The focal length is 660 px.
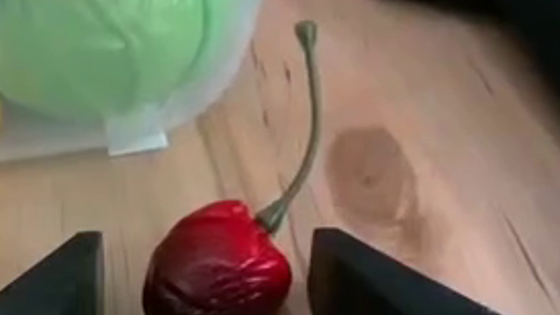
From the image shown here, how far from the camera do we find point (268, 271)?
0.328 ft

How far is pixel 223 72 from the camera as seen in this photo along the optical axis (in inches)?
5.09

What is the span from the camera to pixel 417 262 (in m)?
0.118

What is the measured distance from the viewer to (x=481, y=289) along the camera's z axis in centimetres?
11.6

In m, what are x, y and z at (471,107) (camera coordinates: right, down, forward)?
(0.038, -0.010, 0.147)

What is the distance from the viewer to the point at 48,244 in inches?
4.38

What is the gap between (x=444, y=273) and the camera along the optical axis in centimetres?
11.8

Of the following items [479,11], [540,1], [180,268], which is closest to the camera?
[180,268]

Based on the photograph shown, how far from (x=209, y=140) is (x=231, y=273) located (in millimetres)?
42

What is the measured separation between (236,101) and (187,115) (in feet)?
0.048

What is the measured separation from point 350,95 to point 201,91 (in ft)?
0.116

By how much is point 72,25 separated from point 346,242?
0.177 feet

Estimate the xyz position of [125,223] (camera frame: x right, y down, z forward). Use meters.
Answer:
(-0.028, 0.012, 0.117)

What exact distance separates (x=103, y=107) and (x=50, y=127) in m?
0.011

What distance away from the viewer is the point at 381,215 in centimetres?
12.5

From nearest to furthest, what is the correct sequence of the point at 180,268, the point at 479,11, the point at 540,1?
1. the point at 180,268
2. the point at 540,1
3. the point at 479,11

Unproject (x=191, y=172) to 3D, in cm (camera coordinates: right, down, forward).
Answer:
(-1.7, 0.3, 12.7)

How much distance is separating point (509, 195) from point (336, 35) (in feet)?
0.180

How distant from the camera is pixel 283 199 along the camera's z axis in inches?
4.91

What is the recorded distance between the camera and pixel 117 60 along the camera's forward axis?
0.109 metres

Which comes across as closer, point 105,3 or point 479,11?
point 105,3

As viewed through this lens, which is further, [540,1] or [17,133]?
[540,1]
